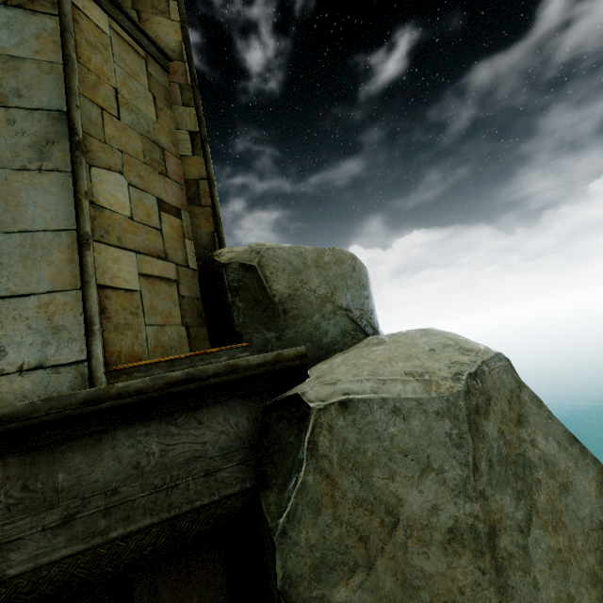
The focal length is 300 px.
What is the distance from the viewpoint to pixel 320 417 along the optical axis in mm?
2156

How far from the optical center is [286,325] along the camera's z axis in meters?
3.46

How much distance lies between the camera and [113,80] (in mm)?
3590

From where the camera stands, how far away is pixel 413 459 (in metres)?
2.17

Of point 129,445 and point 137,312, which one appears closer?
point 129,445

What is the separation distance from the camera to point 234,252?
3.59 meters

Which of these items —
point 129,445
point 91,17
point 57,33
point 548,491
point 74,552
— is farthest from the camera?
point 91,17

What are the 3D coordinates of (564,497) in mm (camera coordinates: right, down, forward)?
(2228, 1654, 2551)

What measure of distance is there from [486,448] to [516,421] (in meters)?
0.56

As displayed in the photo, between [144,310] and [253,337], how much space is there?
117 centimetres

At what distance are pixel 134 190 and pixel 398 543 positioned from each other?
4.10 m

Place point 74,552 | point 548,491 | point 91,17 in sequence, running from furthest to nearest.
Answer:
point 91,17, point 548,491, point 74,552

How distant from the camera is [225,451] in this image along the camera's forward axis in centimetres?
246

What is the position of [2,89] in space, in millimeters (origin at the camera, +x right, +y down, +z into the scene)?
(-2583, -1827, 2604)

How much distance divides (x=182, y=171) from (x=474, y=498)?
16.2 feet

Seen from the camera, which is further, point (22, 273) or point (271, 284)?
point (271, 284)

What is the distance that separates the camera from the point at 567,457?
2.70 metres

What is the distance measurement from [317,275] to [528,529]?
300 cm

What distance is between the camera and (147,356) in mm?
3021

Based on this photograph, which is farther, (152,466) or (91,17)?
(91,17)

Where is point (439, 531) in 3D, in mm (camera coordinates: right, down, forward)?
(954, 1592, 2084)

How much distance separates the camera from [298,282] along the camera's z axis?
361 cm

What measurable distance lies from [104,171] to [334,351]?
3243 mm
